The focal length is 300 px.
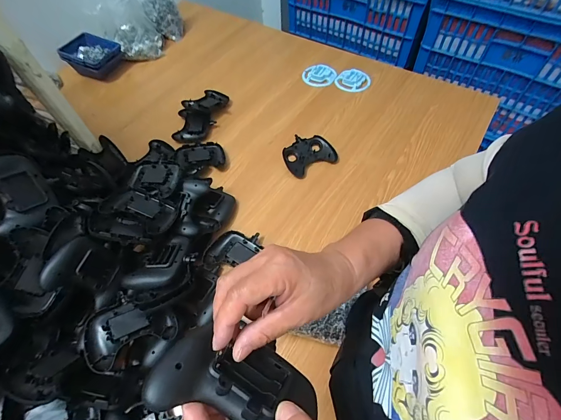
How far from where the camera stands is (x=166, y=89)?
894mm

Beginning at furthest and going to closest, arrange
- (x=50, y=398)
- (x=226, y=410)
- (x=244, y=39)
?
1. (x=244, y=39)
2. (x=50, y=398)
3. (x=226, y=410)

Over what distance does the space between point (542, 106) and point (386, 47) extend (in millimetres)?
588

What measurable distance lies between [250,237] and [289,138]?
29.4cm

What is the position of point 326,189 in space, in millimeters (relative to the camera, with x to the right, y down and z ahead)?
(105, -46, 699)

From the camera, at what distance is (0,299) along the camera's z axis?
1.401 ft

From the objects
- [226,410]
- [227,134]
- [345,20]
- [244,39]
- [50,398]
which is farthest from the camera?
[345,20]

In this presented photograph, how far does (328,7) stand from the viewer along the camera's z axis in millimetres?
1213

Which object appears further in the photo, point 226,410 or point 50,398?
point 50,398

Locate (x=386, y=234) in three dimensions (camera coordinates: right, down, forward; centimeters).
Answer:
(10.5, 2.4, 30.0)

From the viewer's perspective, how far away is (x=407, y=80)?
3.038ft

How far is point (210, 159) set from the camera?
74.2 centimetres

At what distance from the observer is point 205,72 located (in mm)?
918

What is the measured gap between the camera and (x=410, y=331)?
21.3cm

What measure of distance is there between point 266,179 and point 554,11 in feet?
3.137

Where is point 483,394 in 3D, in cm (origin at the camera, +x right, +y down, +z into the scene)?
(10.5, 9.6, 15.8)

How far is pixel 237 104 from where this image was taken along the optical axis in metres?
0.866

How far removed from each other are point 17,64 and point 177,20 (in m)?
0.632

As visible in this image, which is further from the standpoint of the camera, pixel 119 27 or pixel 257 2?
pixel 257 2

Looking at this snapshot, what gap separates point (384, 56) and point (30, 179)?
1.281 meters

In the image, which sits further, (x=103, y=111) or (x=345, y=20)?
(x=345, y=20)

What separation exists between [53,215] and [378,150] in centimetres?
69.3

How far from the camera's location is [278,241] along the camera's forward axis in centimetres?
63.4
